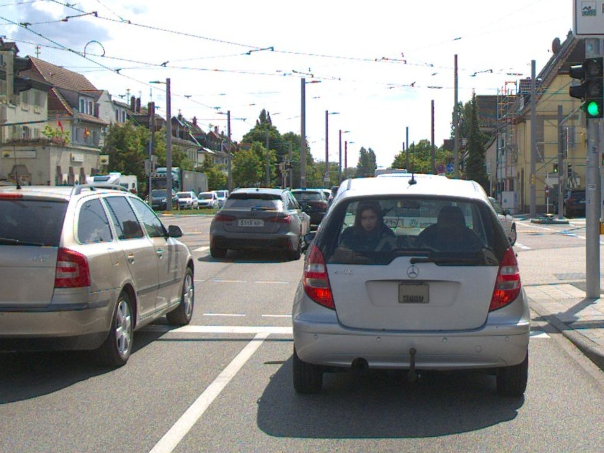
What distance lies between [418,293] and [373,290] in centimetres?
31

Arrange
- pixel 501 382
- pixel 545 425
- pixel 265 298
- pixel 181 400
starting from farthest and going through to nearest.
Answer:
1. pixel 265 298
2. pixel 501 382
3. pixel 181 400
4. pixel 545 425

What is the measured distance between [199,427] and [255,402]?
71 centimetres

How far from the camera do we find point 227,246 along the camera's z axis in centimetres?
2121

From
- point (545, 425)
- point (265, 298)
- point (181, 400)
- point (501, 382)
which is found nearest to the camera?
point (545, 425)

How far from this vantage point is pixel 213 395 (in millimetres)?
7365

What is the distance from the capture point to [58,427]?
672 centimetres

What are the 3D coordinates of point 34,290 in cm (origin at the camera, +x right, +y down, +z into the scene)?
(-187, 43, 735)

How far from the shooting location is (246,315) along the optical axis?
39.3 ft

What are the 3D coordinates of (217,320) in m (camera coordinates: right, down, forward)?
(-0.93, 1.01, 11.49)

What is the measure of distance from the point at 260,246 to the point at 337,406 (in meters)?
14.0

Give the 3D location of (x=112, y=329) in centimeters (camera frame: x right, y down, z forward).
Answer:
(-151, 79, 834)

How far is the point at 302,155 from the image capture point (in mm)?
69288

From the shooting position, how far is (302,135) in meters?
69.2

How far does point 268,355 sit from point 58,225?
246 centimetres

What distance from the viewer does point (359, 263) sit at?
22.4ft

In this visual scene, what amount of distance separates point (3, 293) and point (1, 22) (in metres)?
5.64

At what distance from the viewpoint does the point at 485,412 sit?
22.0ft

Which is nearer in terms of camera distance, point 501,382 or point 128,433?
point 128,433

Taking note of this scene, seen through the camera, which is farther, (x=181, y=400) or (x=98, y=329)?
(x=98, y=329)

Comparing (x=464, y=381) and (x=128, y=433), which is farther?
(x=464, y=381)

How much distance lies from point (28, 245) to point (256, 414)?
1.99m

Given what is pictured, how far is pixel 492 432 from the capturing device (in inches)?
248
